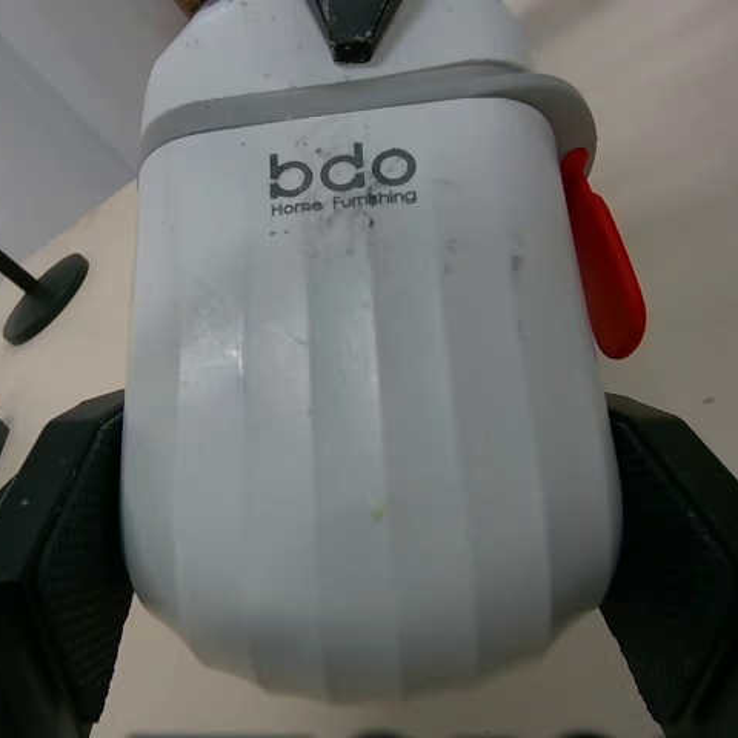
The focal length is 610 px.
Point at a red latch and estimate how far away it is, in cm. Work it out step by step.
Position in the image: (605, 275)
Endpoints: (576, 149), (628, 355)
Apparent size = sqrt((628 - 576)^2 + (355 - 149)^2) = 212 px
Actual size: about 3.2 cm
Distance = focal length * actual size / apparent size = 610 * 3.2 / 212 = 9.2 cm
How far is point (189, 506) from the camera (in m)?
0.068
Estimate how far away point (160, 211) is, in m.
0.084
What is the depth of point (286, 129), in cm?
8.3
